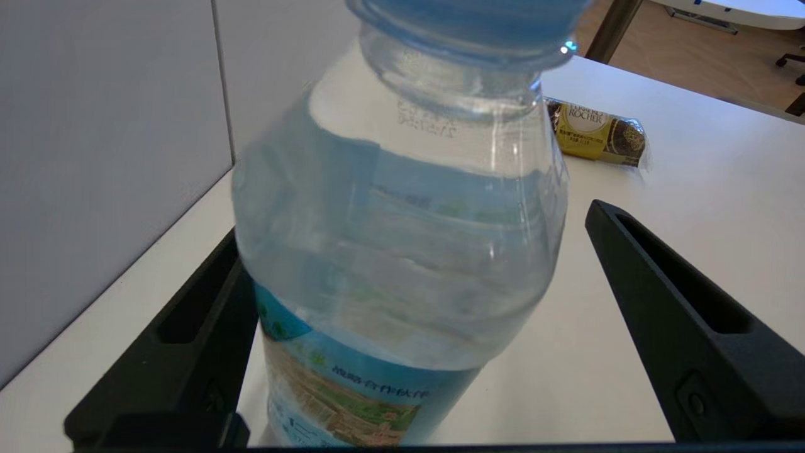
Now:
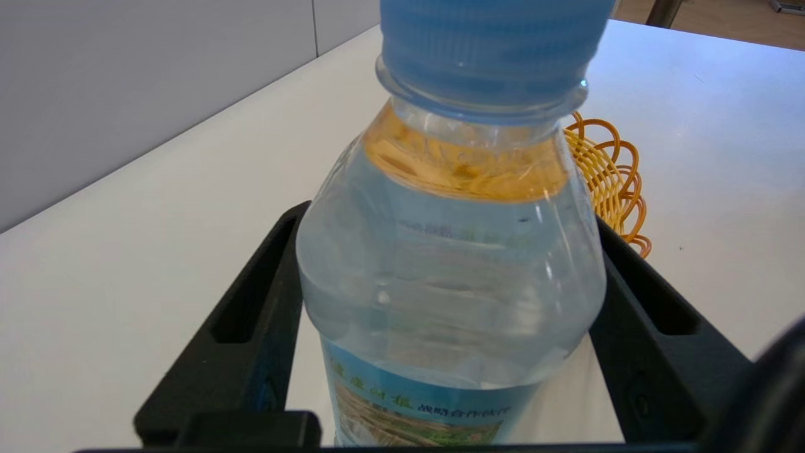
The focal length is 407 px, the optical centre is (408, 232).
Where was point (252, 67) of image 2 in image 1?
[85, 241]
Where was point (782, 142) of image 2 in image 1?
out of view
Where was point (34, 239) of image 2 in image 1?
out of view
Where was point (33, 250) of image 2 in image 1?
out of view
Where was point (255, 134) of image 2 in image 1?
hidden
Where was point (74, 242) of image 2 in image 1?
out of view
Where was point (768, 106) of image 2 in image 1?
out of view
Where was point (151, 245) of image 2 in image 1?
out of view
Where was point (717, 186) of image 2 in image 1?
out of view
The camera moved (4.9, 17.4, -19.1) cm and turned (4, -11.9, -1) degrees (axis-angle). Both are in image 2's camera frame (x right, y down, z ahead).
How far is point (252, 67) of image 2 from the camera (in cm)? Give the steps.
Match in image 1: (85, 241)
Lens distortion: small
Without the rotation = (85, 241) rotated by (-4, 11.9, 1) degrees = (204, 262)
Parallax in y = 262 - 67 = 195 px
Pixels from centre = 262 - 232 = 30 px
Depth = (focal length * move down - pixels from centre * move ahead) / parallax = (407 * 17.4 - 30 * (-19.1)) / 195 = (7081.8 - (-573)) / 195 = 7654.8 / 195 = 39.3 cm
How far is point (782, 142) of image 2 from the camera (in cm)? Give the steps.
Match in image 1: out of view, so can't triangulate
Depth by eye: about 37.6 cm
